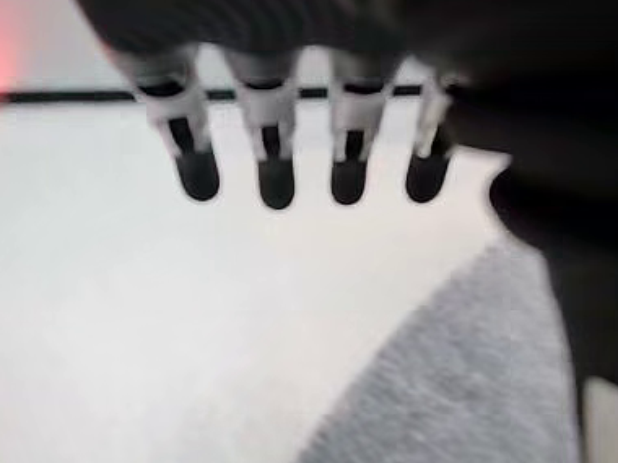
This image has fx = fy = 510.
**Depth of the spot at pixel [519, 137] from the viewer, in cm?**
~6.7 cm

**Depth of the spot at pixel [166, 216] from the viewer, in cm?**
~87.4 cm

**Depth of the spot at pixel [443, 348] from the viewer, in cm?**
~71.7 cm

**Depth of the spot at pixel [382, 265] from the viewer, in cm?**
~82.6 cm

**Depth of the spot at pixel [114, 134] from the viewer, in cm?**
~102.8 cm

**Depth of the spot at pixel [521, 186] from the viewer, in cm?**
~7.5 cm

